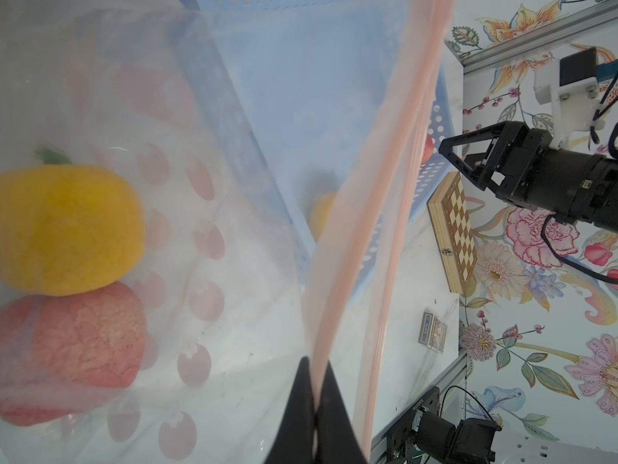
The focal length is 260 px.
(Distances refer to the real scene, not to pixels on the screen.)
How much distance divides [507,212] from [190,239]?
0.744 metres

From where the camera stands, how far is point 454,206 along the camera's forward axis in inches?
21.64

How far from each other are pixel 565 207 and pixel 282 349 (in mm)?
302

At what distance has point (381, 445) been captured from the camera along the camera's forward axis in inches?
17.03

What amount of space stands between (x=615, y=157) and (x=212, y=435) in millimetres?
421

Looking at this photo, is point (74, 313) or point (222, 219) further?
point (222, 219)

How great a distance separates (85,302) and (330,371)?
0.150 metres

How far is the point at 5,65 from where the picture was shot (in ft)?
0.474

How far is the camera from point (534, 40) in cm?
58.8

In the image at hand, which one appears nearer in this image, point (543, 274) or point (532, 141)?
point (532, 141)

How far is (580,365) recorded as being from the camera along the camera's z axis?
55.5 cm

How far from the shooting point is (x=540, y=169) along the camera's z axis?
0.245 m

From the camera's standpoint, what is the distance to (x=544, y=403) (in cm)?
59.9

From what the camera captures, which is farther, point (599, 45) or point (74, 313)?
point (599, 45)

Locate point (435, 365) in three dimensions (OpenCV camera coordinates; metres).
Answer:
(0.278, 0.275, 0.573)

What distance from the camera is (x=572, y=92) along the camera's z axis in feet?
0.798

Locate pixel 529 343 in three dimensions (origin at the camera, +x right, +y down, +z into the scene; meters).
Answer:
(0.533, 0.252, 0.620)

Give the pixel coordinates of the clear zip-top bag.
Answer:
(227, 120)
